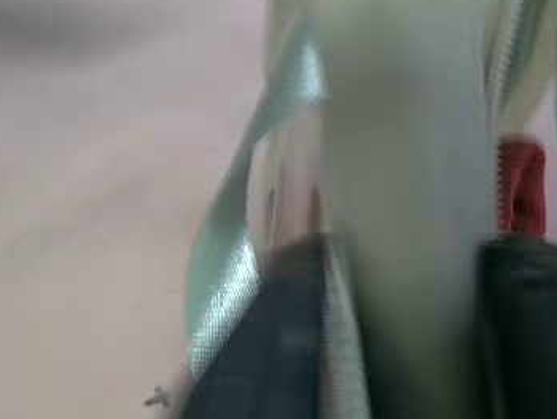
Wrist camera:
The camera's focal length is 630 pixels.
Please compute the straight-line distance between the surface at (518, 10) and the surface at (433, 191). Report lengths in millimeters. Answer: about 38 mm
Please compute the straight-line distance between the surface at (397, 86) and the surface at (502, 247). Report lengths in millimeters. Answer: about 28 mm
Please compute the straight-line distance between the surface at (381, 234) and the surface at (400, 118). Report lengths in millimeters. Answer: about 17 mm
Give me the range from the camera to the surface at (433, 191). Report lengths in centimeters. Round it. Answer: about 9 cm
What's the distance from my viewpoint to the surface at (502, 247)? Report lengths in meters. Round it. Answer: about 0.08 m
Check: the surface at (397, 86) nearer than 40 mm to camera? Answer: no
